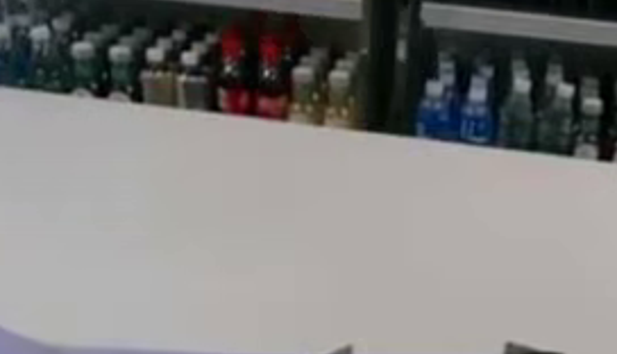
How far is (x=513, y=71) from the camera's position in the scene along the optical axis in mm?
1430

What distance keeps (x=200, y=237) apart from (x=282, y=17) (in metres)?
1.216

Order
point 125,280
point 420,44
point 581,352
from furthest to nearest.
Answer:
point 420,44
point 125,280
point 581,352

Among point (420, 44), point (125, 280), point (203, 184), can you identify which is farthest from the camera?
point (420, 44)

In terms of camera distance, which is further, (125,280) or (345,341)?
(125,280)

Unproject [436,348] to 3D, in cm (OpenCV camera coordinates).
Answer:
(6.7, 9.0, 38.5)

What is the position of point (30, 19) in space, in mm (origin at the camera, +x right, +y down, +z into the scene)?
(-541, -308, 1667)

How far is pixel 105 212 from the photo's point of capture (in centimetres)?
51.5

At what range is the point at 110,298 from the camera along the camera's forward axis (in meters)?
0.429

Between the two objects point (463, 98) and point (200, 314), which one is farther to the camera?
point (463, 98)

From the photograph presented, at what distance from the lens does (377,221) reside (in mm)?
505

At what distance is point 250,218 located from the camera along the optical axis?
506 mm

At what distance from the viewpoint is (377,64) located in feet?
4.403

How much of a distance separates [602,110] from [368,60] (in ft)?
1.618

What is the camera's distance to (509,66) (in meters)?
1.487

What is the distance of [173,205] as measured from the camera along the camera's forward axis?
0.525 meters

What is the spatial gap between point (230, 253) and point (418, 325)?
131 millimetres

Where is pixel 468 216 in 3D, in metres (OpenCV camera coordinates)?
(0.110, 0.027, 0.507)

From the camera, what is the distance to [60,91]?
1.607 meters

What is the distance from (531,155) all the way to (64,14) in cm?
132.6

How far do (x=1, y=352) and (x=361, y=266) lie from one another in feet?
0.634

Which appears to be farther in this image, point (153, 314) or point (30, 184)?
point (30, 184)

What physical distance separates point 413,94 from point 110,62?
609mm
